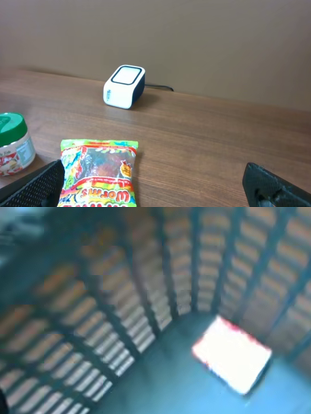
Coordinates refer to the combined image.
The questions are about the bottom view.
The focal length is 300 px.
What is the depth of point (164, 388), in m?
0.343
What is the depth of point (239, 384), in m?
0.322
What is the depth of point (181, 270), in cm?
30.7
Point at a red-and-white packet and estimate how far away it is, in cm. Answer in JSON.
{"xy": [232, 353], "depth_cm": 33.6}
